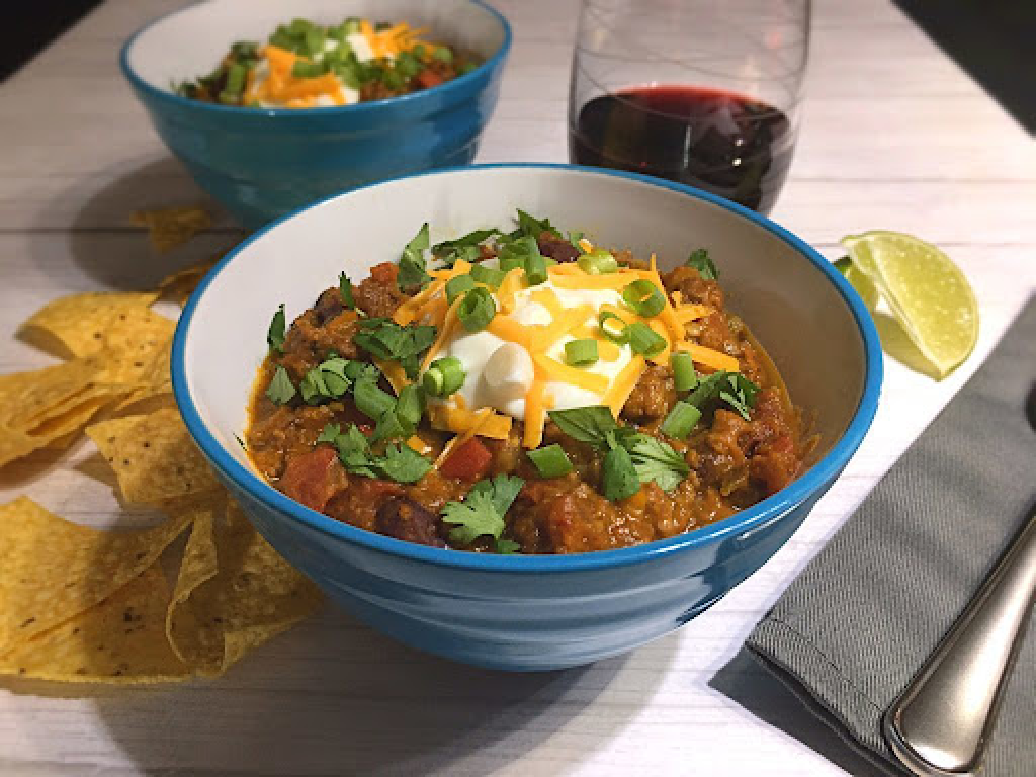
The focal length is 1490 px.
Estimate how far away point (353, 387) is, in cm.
31.7
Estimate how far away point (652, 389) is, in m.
0.31
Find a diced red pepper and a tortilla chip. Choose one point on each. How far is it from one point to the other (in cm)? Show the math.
Diced red pepper: pixel (314, 478), depth ≈ 30.1 cm
Tortilla chip: pixel (233, 595), depth ≈ 34.4 cm
Offset across the image ≈ 3.8 cm
Depth offset = 34.4 − 30.1 = 4.3 cm
Distance = √(offset across the image² + depth offset²) = √(3.8² + 4.3²) = 5.7 cm
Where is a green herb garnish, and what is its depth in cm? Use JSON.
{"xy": [482, 508], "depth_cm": 29.1}
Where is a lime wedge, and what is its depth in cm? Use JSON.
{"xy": [921, 294], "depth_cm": 44.3}
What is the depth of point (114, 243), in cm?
49.5
